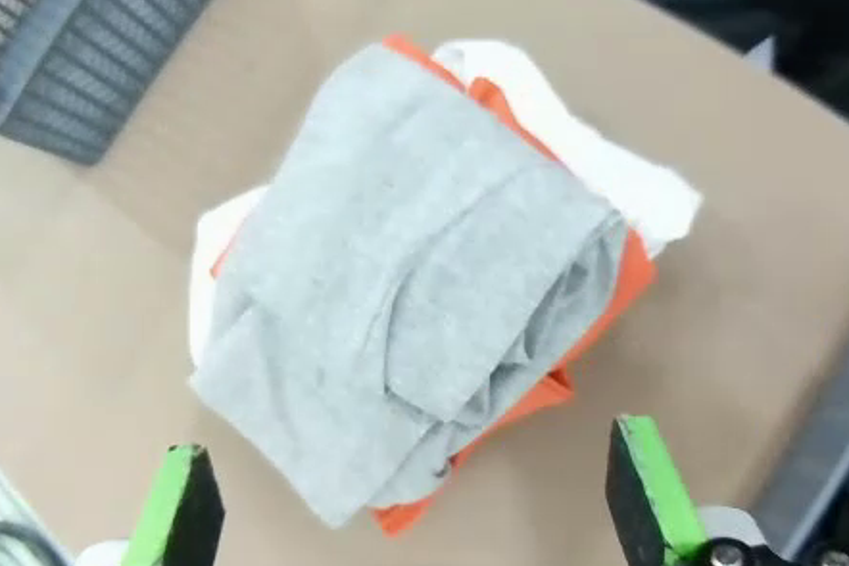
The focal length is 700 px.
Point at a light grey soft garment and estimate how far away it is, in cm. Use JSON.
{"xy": [419, 263], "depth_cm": 32.9}
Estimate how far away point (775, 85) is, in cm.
43.6
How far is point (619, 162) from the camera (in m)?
0.398
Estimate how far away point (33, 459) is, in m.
0.501
